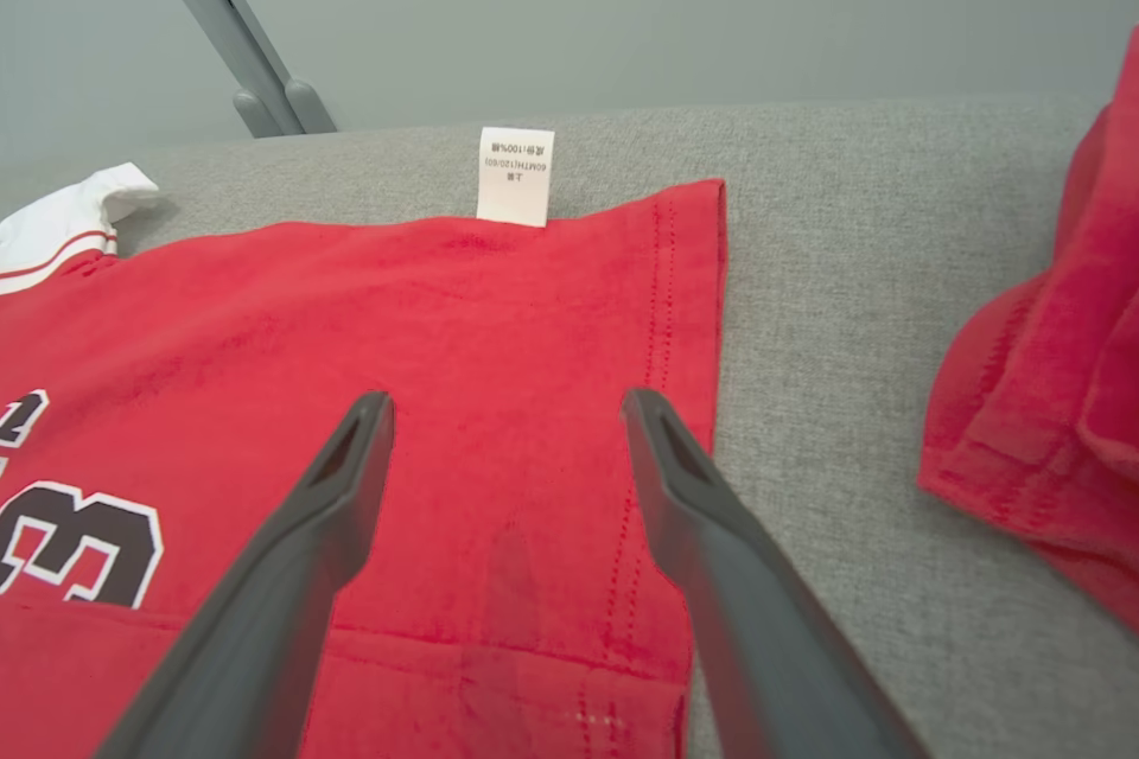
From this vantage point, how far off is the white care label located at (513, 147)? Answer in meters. 0.189 m.
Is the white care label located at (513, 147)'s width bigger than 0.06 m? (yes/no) No.
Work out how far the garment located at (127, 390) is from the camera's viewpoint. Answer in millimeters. 201 mm.
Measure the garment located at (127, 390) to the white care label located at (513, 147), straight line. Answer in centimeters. 15.5 cm.
